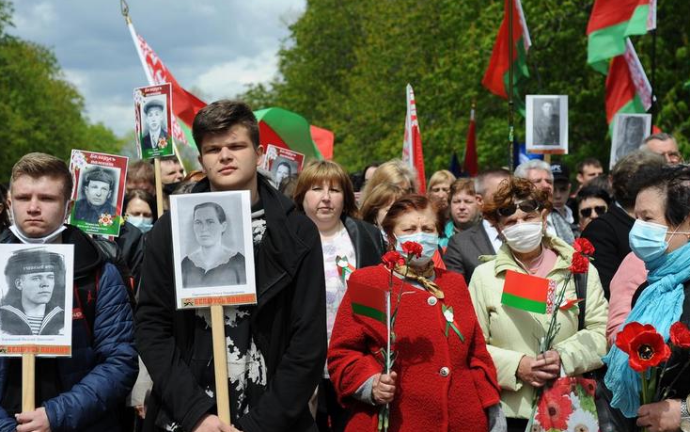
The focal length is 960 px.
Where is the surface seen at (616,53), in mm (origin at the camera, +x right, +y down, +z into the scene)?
(3477, -2085, 12256)

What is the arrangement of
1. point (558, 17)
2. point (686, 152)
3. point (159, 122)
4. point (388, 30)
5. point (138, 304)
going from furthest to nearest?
point (388, 30) → point (558, 17) → point (686, 152) → point (159, 122) → point (138, 304)

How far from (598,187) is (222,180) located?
4.92m

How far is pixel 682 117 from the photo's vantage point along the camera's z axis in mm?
18599

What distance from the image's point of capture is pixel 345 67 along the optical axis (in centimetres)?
4355

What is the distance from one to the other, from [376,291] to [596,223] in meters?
2.27

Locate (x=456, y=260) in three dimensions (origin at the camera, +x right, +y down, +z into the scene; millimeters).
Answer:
(720, 286, 6196)

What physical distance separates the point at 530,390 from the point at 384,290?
1.01m

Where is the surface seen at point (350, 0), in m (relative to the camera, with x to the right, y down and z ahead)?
(0.24, -9.78, 43.39)

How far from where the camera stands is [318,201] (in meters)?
6.16

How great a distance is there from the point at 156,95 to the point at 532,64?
49.2 feet

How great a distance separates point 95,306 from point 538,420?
2.27 meters

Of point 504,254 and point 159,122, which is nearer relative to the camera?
point 504,254

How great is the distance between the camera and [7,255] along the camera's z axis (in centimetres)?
410

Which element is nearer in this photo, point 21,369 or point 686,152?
point 21,369

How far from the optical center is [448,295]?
4783 millimetres

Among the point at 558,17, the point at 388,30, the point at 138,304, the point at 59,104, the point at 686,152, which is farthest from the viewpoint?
the point at 59,104

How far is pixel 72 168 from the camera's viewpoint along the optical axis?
7.04 metres

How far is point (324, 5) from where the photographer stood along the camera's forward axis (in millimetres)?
43549

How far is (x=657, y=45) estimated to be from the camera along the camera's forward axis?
19.8m

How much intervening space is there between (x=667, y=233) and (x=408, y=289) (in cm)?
131

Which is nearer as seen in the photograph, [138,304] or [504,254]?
[138,304]

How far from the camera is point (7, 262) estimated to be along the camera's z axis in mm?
4106
